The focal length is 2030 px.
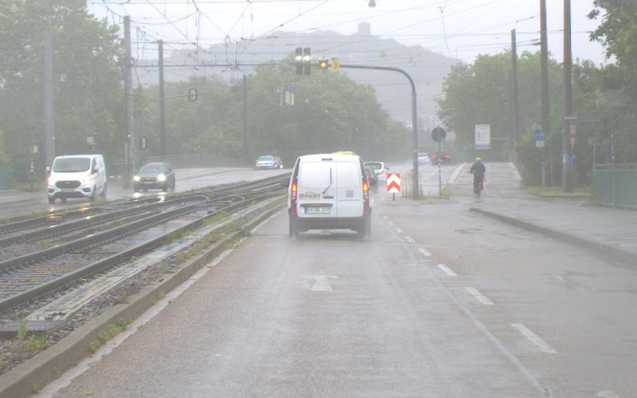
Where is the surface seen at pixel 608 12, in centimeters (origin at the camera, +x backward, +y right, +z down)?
(-6493, 933, -594)

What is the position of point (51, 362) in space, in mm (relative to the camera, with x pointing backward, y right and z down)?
(-14317, -1880, 1142)

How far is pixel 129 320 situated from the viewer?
1886 centimetres

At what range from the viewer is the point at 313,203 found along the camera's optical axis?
41960mm

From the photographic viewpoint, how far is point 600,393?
1370cm

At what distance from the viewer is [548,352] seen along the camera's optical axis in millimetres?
16774

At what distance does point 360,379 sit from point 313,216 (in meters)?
27.7

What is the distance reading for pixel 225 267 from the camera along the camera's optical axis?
2980cm

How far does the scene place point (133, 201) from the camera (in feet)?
231

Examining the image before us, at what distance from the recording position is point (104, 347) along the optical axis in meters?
16.5

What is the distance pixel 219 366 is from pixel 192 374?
660 mm

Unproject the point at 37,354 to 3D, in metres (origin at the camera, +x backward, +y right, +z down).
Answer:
(-15.58, -2.15, 1.19)

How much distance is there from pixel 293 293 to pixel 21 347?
801 cm

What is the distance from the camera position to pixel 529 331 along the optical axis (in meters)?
18.7

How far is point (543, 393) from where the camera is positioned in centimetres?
1364
